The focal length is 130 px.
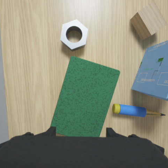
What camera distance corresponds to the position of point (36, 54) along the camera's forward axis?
0.207 metres

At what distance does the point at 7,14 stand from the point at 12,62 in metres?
0.076

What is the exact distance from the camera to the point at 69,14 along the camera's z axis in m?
0.205

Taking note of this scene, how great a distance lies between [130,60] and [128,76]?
0.088ft

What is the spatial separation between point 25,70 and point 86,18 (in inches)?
5.23

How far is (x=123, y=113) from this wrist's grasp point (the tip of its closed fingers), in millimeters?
99

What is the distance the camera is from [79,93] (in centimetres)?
17.6

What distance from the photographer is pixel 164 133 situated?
230mm

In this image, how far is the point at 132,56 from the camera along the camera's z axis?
216 mm

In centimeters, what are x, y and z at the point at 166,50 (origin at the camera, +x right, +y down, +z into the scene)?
(10.4, -4.2, 16.1)

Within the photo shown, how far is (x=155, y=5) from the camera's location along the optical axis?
185 millimetres

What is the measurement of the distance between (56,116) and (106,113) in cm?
7.0

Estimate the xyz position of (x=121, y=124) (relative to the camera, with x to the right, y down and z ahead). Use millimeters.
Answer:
(66, 72, 224)

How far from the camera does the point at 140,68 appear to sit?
21.2 centimetres

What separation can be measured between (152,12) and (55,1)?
5.87 inches

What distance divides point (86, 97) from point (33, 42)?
125 mm

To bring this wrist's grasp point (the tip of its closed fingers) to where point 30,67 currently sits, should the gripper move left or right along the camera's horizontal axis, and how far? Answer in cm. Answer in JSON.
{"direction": "left", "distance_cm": 8.6}

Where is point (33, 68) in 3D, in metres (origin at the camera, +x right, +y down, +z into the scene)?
(-0.084, -0.026, 0.208)

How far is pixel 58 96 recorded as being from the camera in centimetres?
21.4

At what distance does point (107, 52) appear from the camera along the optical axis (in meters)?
0.213
